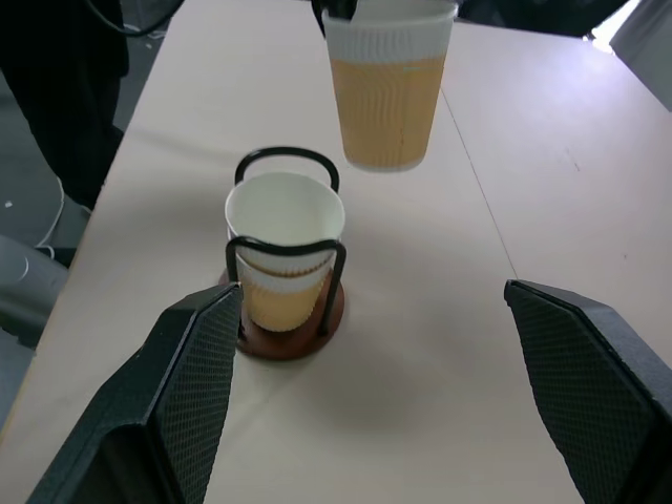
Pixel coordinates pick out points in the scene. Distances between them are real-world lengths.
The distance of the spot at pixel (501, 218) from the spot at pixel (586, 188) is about 15 centimetres.
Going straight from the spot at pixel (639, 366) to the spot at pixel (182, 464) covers 7 centimetres.
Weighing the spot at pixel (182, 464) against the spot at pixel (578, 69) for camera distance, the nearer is the spot at pixel (182, 464).
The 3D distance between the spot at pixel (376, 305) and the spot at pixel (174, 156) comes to 26 centimetres.
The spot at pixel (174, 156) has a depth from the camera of 42 centimetres.
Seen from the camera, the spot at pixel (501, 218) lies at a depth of 44 centimetres.
